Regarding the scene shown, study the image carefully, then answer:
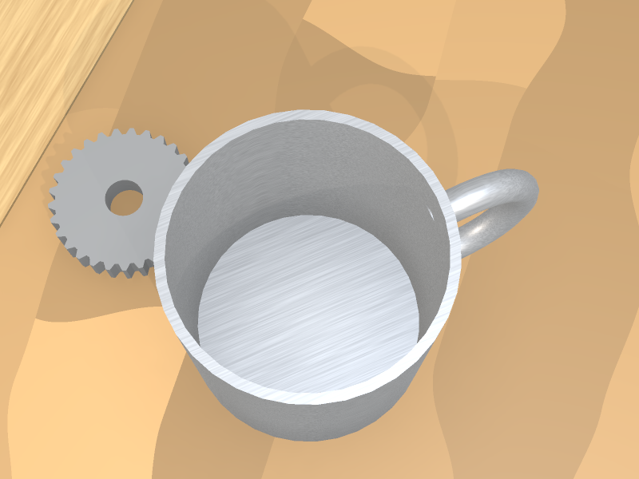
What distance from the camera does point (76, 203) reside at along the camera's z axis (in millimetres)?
363

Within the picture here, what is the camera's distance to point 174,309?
272 millimetres

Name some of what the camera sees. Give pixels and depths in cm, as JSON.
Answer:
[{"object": "mug", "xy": [319, 267], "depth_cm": 36.3}]

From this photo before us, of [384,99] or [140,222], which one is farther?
[384,99]

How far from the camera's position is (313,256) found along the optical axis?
0.364 meters

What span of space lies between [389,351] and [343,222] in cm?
5.0

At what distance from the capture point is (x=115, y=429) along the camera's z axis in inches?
13.77

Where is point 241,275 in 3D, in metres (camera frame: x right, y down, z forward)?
(-0.028, 0.013, 0.362)

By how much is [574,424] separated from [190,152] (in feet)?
0.553

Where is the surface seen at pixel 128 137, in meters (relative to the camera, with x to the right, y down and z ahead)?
(-0.069, -0.037, 0.370)

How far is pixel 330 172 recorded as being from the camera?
0.327 m

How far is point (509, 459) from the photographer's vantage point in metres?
0.348

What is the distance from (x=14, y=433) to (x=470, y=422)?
0.156 m

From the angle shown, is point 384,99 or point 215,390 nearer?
point 215,390

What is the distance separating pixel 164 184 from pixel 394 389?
4.80 inches

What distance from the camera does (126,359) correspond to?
0.357 meters

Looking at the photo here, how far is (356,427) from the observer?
33.7cm

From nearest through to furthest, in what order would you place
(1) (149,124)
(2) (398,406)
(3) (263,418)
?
(3) (263,418)
(2) (398,406)
(1) (149,124)
